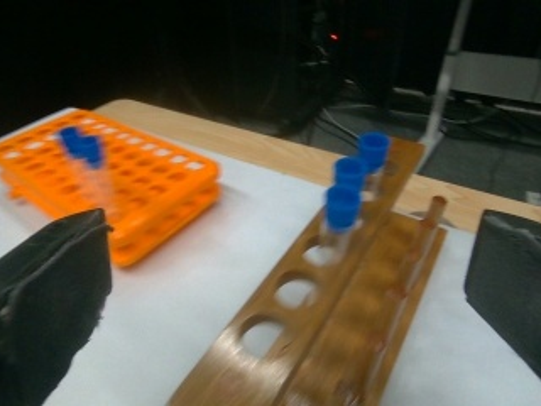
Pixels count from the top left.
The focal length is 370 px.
ok so the orange rack at (161, 176) and the blue-capped tube at (372, 139), which one is further away from the camera in this shot
A: the orange rack
B: the blue-capped tube
A
How much jaw opening does the blue cap at (340, 197) require, in cm?
1.4 cm.
What's the biggest dimension of the blue cap at (340, 197)?
A: 1.9 cm
B: 4.0 cm
C: 0.9 cm
A
How far is the blue cap at (340, 197) from where the picture was taken?
A: 16.9 cm
B: 10.7 cm
C: 6.8 cm
D: 26.5 cm
A
